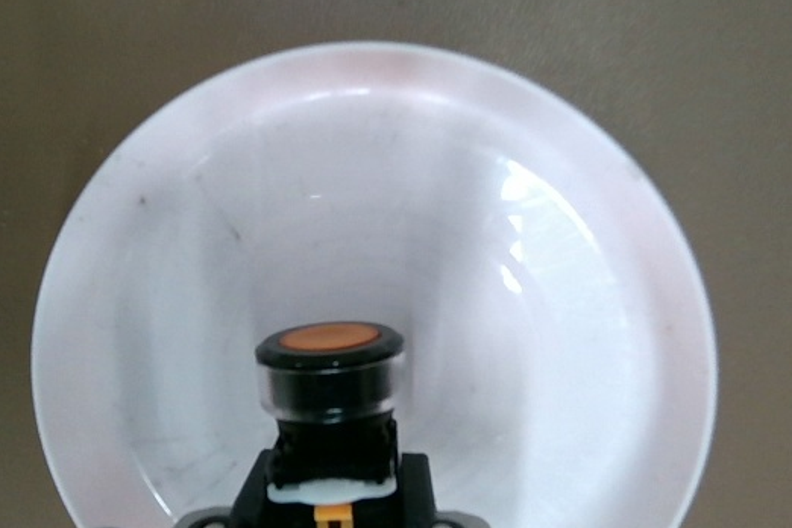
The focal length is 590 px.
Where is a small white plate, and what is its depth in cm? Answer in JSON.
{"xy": [410, 188], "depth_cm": 16.3}
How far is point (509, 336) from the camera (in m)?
0.169
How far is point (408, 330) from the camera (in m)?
0.171
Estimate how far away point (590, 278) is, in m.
0.162
